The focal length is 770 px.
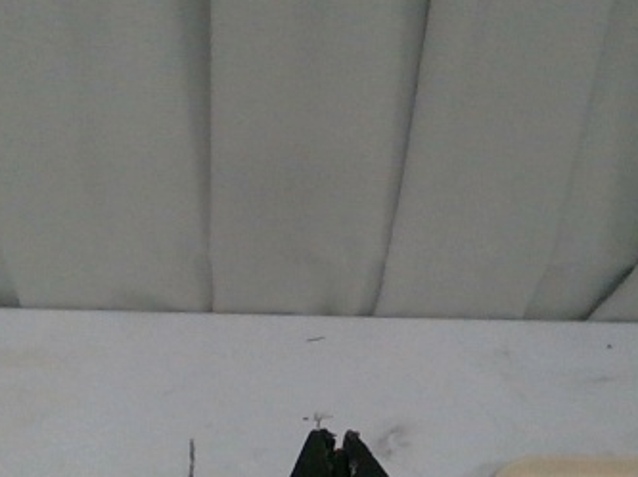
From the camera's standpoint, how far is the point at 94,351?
1.687 ft

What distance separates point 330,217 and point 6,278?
23.6 centimetres

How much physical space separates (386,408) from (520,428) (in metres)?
0.083

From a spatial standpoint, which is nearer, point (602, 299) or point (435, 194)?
point (435, 194)

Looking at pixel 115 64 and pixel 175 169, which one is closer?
pixel 115 64

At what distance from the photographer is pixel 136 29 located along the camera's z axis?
424 millimetres

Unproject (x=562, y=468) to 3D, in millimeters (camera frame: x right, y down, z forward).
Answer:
(138, 132, 444)

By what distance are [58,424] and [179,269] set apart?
0.135 metres

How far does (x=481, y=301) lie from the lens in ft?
1.839

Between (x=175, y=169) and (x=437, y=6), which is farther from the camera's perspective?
(x=175, y=169)

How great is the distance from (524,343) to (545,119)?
172 mm

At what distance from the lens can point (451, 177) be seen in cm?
48.6

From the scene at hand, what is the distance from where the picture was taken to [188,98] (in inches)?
17.74

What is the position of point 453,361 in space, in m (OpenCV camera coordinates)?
(0.091, 0.085, 0.534)

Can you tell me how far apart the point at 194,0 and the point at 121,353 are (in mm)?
239

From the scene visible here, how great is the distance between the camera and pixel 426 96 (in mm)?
450

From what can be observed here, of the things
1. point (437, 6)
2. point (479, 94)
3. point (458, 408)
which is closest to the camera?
point (437, 6)

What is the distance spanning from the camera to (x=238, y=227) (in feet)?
1.660

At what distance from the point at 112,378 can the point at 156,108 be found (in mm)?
179

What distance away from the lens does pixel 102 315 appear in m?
0.552

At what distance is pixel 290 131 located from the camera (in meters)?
0.462

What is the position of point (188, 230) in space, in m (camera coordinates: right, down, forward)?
(-0.088, -0.005, 0.508)

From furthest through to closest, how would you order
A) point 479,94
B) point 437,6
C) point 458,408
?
point 458,408, point 479,94, point 437,6
